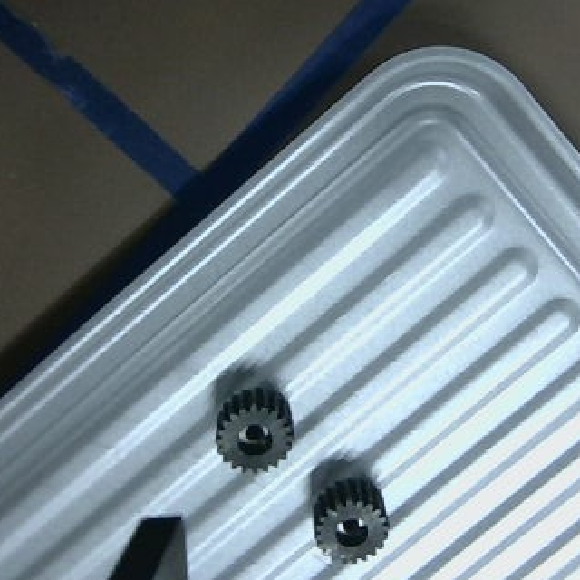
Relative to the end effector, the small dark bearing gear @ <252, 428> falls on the left.
